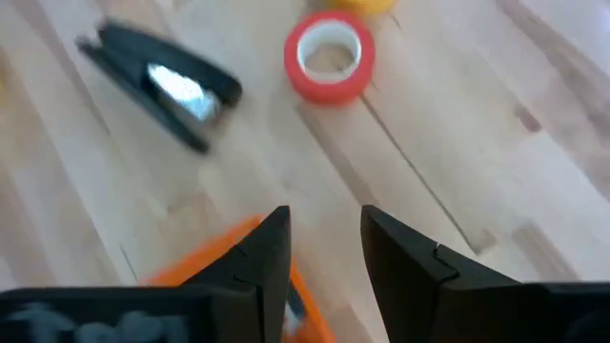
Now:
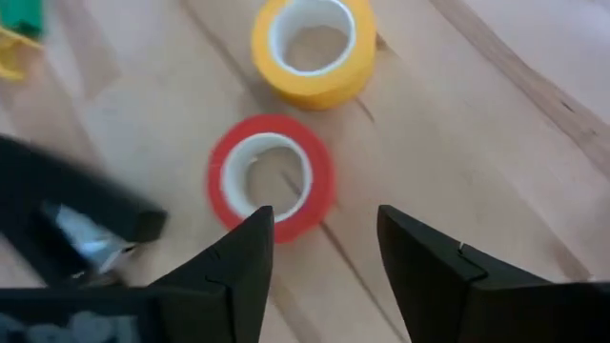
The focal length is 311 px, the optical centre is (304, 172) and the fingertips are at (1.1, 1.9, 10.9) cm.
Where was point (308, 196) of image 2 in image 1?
[356, 69]
